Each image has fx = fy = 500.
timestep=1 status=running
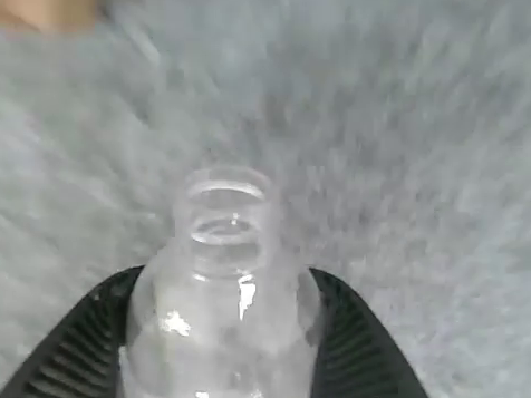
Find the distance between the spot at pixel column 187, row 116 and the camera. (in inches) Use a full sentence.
The spot at pixel column 187, row 116 has a depth from the camera of 7.0 inches.
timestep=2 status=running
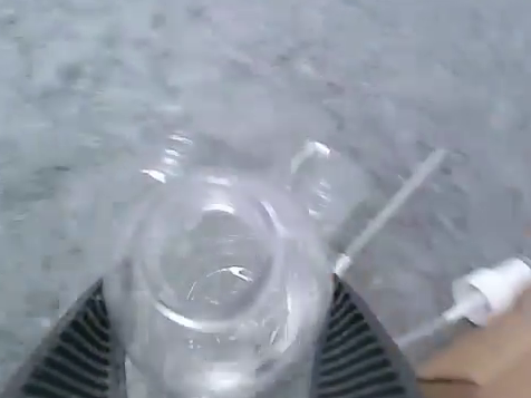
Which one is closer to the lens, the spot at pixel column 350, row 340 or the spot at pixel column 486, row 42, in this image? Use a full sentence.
Of the spot at pixel column 350, row 340 and the spot at pixel column 486, row 42, the shallower in depth is the spot at pixel column 350, row 340.
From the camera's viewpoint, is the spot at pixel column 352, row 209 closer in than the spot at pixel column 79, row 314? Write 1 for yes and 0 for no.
0
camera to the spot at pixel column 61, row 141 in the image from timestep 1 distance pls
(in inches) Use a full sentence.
Relative to the camera, the spot at pixel column 61, row 141 in the image from timestep 1 sits at a depth of 7.0 inches.
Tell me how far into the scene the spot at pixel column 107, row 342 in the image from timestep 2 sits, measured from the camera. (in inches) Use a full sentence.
Looking through the camera, the spot at pixel column 107, row 342 in the image from timestep 2 is about 4.0 inches away.
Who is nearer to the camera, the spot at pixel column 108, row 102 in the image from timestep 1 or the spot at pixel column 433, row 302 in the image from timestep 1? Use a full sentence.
For the spot at pixel column 108, row 102 in the image from timestep 1 versus the spot at pixel column 433, row 302 in the image from timestep 1, closer to the camera is the spot at pixel column 108, row 102 in the image from timestep 1.
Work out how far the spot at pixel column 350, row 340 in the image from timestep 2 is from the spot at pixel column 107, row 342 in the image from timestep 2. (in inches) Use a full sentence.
The spot at pixel column 350, row 340 in the image from timestep 2 and the spot at pixel column 107, row 342 in the image from timestep 2 sit about 2.0 inches from each other.
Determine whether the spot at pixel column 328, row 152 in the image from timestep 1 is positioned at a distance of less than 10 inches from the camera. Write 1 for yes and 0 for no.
1
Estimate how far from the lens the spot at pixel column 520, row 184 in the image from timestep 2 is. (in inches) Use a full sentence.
Along the camera's viewing axis, the spot at pixel column 520, row 184 in the image from timestep 2 is 12.2 inches out.
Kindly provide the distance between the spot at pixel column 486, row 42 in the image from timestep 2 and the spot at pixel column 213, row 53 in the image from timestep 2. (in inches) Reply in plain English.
Straight-line distance, the spot at pixel column 486, row 42 in the image from timestep 2 to the spot at pixel column 213, row 53 in the image from timestep 2: 7.6 inches.
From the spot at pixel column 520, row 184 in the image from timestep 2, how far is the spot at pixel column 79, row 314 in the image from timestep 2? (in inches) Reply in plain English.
Straight-line distance, the spot at pixel column 520, row 184 in the image from timestep 2 to the spot at pixel column 79, row 314 in the image from timestep 2: 11.2 inches.
